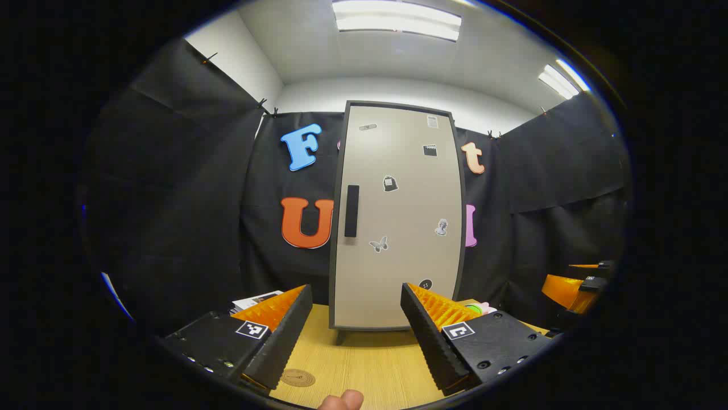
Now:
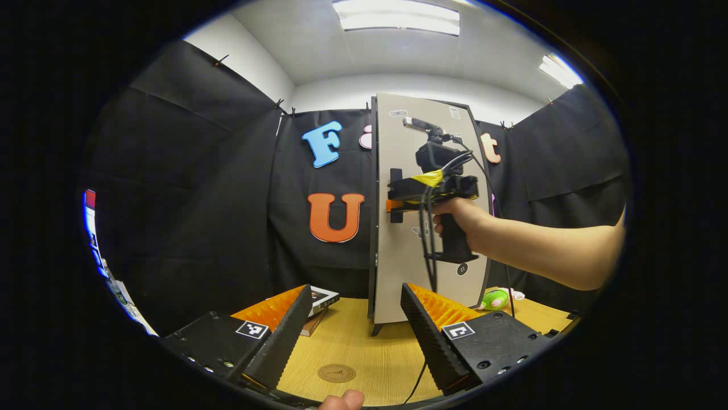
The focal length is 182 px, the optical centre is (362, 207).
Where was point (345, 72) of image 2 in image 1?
[334, 74]
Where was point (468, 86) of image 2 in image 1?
[458, 93]
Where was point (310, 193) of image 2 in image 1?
[284, 197]
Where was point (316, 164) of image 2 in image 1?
[292, 167]
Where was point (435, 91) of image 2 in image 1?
[423, 97]
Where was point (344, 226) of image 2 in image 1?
[316, 232]
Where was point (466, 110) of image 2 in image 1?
[447, 118]
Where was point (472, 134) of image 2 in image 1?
[451, 144]
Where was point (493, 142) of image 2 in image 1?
[478, 152]
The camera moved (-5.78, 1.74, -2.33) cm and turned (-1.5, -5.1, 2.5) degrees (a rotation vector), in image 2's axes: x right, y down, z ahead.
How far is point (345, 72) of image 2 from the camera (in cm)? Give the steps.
In image 1: (334, 74)
Lens distortion: too large to triangulate
Estimated depth ≈ 148.1 cm
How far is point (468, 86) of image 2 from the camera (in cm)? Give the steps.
In image 1: (458, 93)
Lens distortion: too large to triangulate
Estimated depth ≈ 127.4 cm
